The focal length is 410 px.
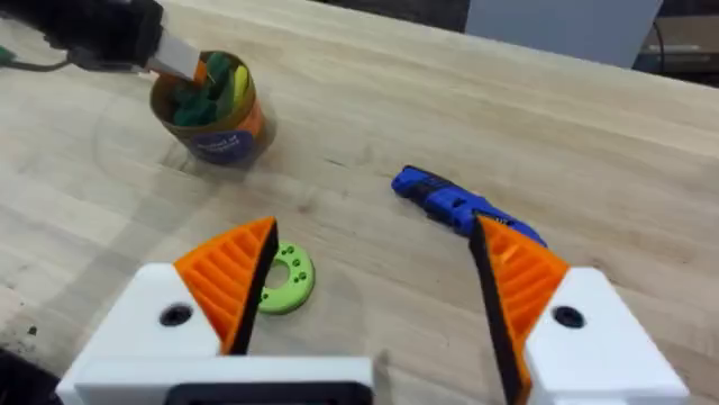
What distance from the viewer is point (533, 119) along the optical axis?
1.985 feet

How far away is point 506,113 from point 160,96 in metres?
0.49

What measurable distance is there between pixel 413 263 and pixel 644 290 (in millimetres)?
269

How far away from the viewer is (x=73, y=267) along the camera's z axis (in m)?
0.54

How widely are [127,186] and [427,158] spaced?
43.5 cm

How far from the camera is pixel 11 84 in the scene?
2.316 feet

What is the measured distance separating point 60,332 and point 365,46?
59.6 centimetres

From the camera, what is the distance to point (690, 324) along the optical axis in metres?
0.46

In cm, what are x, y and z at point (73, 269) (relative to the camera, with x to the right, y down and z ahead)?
(-38.2, 9.5, 53.8)

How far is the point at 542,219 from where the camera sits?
1.740 ft

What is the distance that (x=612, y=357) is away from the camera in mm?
115

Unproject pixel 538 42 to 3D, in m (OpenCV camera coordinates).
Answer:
(0.653, -0.580, 1.539)

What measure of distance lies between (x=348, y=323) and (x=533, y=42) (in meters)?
1.44

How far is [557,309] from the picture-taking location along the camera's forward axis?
0.13 metres

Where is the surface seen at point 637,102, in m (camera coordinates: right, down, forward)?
(0.405, -0.139, 0.608)

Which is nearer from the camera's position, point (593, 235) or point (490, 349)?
point (490, 349)

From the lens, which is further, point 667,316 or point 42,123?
point 42,123

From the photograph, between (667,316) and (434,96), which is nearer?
(667,316)

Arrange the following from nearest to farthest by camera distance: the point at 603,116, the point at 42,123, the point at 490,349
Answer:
the point at 490,349 < the point at 603,116 < the point at 42,123

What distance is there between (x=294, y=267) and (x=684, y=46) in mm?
1813

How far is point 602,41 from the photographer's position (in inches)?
58.37

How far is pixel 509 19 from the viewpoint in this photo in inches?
59.16

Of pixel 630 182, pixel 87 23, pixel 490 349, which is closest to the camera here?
pixel 87 23
